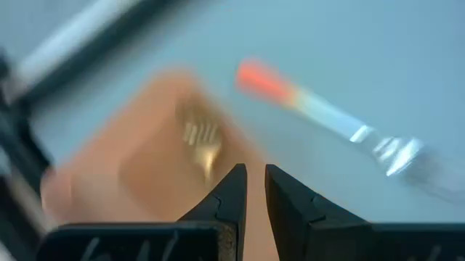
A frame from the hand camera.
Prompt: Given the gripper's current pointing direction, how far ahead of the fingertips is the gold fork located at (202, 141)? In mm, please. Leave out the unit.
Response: 92

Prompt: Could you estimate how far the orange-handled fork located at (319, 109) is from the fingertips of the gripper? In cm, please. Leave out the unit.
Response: 11.2

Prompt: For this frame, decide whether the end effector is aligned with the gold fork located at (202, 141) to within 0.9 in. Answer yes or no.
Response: no

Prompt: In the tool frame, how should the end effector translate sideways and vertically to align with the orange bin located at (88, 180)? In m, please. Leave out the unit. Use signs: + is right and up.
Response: (-0.130, -0.047)

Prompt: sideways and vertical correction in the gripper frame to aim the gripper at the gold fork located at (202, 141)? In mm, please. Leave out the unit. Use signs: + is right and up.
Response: (-38, -22)

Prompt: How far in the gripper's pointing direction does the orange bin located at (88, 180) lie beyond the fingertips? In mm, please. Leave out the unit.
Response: 69

